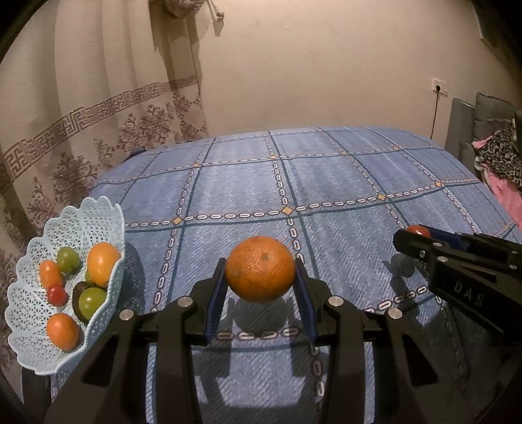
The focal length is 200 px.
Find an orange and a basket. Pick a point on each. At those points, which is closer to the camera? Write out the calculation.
Orange: pixel (260, 267), depth ~ 9.8 cm
Basket: pixel (98, 221), depth ~ 18.6 cm
Comparison: 9.8 < 18.6
Closer: orange
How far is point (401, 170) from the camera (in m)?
0.26
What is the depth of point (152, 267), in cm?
17.7
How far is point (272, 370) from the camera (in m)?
0.10
